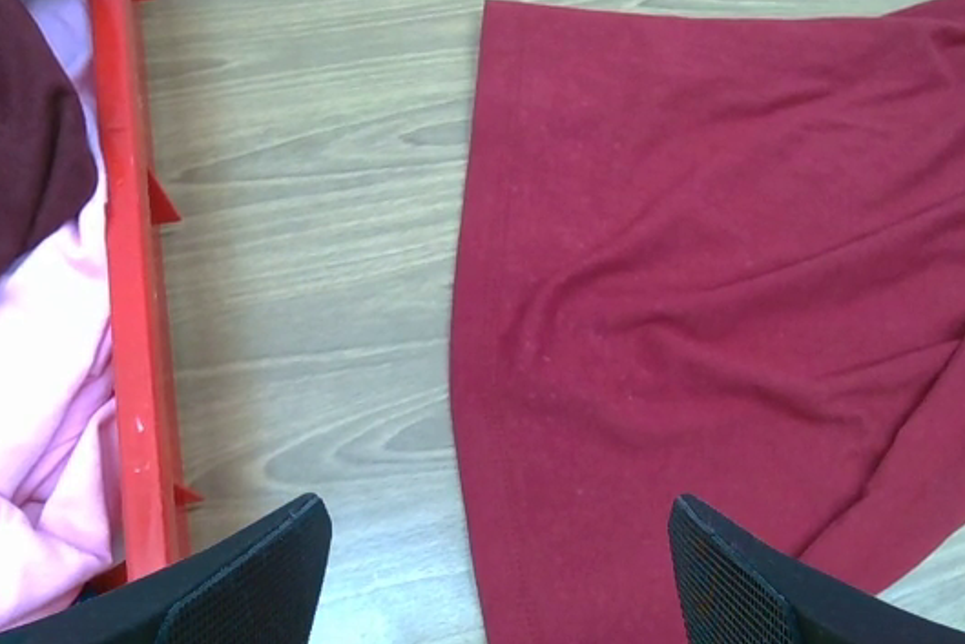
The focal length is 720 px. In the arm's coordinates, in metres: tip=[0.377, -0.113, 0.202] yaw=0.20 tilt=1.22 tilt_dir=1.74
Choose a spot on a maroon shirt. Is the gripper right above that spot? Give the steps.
Maroon shirt: at (15, 166)
Going straight down, the gripper lands at: (475, 601)
Offset right in the image ≈ -0.174 m
Offset up in the image ≈ 0.143 m
Image right, in the arm's axes = (cos(yaw), sin(yaw)) = (cos(0.20), sin(0.20)) = (0.980, 0.199)
Image up, in the arm's axes = (-sin(yaw), cos(yaw)) = (-0.199, 0.980)
Move = offset right × image right + offset up × image up = -0.174 × (0.980, 0.199) + 0.143 × (-0.199, 0.980) = (-0.199, 0.106) m
Goal = tip + move = (0.377, -0.113) + (-0.199, 0.106) = (0.178, -0.007) m
Length of the move = √((-0.199)² + 0.106²) = 0.225 m
Lined up (within 0.02 m)? 0.225 ≥ 0.02, so no
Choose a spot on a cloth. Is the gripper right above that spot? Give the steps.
Cloth: at (28, 451)
Going straight down, the gripper lands at: (475, 601)
Offset right in the image ≈ -0.170 m
Offset up in the image ≈ 0.048 m
Image right, in the arm's axes = (cos(yaw), sin(yaw)) = (cos(0.20), sin(0.20)) = (0.980, 0.199)
Image up, in the arm's axes = (-sin(yaw), cos(yaw)) = (-0.199, 0.980)
Move = offset right × image right + offset up × image up = -0.170 × (0.980, 0.199) + 0.048 × (-0.199, 0.980) = (-0.176, 0.013) m
Goal = tip + move = (0.377, -0.113) + (-0.176, 0.013) = (0.201, -0.100) m
Length of the move = √((-0.176)² + 0.013²) = 0.176 m
Lined up (within 0.02 m)? 0.176 ≥ 0.02, so no
